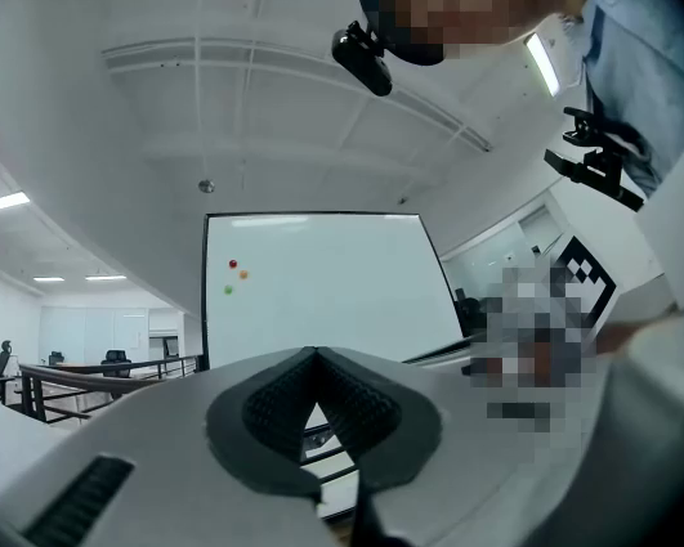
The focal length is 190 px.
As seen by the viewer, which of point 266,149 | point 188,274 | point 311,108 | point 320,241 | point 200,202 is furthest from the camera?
point 188,274

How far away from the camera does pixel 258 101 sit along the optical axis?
5.126 ft

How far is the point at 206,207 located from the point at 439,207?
15.118 ft

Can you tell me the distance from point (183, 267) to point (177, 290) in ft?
1.63

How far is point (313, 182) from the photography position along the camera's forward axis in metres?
3.04

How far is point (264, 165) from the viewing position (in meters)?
2.44

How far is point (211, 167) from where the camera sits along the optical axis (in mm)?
2141

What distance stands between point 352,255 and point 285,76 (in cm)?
214.6

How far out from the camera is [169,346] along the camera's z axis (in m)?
3.93

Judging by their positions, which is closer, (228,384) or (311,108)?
(228,384)

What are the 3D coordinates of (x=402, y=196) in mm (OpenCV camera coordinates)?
(1356, -1666, 4019)

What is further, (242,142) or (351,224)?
(242,142)

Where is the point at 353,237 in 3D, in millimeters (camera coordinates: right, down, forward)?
(57, -171, 917)

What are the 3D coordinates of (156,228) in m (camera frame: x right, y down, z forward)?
(-2.783, -0.637, 2.108)

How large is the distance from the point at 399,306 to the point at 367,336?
215 millimetres

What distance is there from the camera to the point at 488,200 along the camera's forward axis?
306.1cm

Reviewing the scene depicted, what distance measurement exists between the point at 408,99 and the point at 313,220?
2340mm

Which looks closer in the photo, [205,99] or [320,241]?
[320,241]

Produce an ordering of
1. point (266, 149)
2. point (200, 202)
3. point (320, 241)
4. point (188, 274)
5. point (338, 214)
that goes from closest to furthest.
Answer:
1. point (320, 241)
2. point (338, 214)
3. point (266, 149)
4. point (200, 202)
5. point (188, 274)

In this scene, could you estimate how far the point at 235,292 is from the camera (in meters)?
0.64

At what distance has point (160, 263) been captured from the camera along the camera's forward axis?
7.626ft

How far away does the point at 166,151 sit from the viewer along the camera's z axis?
1602mm

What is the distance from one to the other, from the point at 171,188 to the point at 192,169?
0.54 meters
